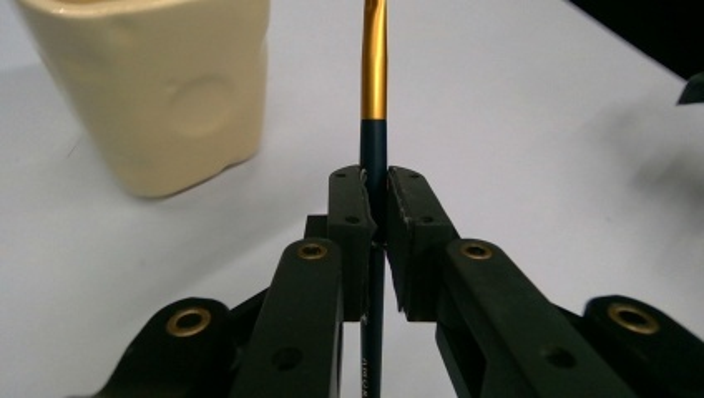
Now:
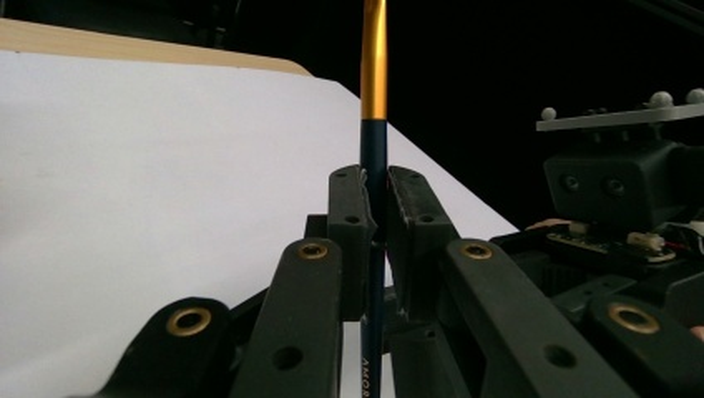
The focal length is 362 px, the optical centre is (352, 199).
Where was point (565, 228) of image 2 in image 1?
moved
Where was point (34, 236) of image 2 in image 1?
[285, 126]
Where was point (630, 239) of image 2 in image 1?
out of view
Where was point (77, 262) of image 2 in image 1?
[318, 144]
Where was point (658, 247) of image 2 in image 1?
out of view
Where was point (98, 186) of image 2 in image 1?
[306, 82]
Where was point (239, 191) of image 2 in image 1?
[406, 73]
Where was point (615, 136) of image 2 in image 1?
out of view
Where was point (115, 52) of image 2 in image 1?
out of view
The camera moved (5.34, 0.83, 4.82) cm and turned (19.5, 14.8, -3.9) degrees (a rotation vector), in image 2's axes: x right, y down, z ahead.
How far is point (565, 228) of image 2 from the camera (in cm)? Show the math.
In image 1: it moved, so can't triangulate
Depth by eye: about 17.1 cm
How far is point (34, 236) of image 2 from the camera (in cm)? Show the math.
In image 1: (285, 126)
Lens distortion: small
With the camera's turn undone = (285, 126) rotated by (-19.5, -14.8, 3.9) degrees = (183, 242)
Shift in x = 183 - 34 = 149 px
Pixels from centre = 183 - 352 = -169 px
Depth = (focal length * move right - pixels from centre * move ahead) / shift = (362 * 5.34 - (-169) * 4.82) / 149 = (1933.08 - (-814.58)) / 149 = 2747.66 / 149 = 18.4 cm
